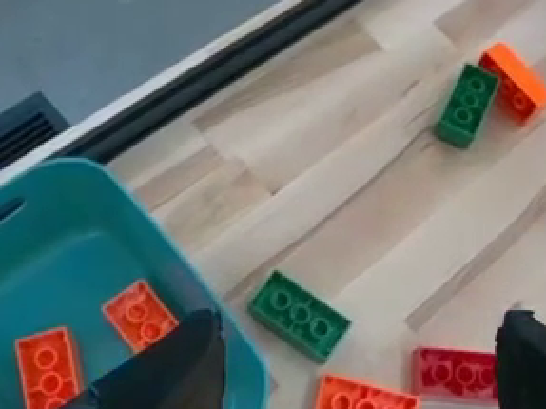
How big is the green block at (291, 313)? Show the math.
Physical span ≈ 6.1 cm
Edge pixels: (260, 291), (335, 343)
Span in the image = √((335 - 260)² + (343 - 291)²) = 91 px
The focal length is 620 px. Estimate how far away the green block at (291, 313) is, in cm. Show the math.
Distance from the camera = focal length · physical span / span in the image = 620 · 6.1 / 91 = 41.6 cm
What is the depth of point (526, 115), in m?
0.498
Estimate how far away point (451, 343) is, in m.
0.436
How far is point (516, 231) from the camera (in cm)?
47.3
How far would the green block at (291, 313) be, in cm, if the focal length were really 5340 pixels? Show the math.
Distance from the camera = focal length · physical span / span in the image = 5340 · 6.1 / 91 = 358.0 cm
